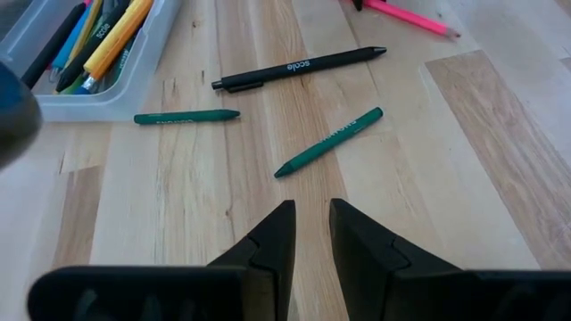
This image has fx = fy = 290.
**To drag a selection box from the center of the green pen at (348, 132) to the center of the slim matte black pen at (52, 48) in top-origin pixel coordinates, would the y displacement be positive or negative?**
negative

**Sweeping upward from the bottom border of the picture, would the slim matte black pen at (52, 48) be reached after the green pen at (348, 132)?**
yes

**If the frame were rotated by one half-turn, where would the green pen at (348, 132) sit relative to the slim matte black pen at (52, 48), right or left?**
left

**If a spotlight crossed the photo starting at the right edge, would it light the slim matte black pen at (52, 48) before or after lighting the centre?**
after

